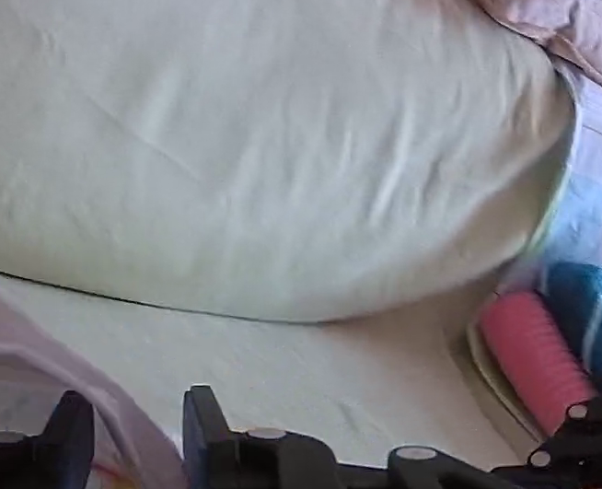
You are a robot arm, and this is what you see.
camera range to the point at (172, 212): 70.7 cm
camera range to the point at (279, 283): 82.3 cm
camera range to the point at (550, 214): 98.8 cm
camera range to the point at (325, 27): 72.1 cm
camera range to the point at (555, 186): 97.3 cm
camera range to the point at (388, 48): 76.9 cm
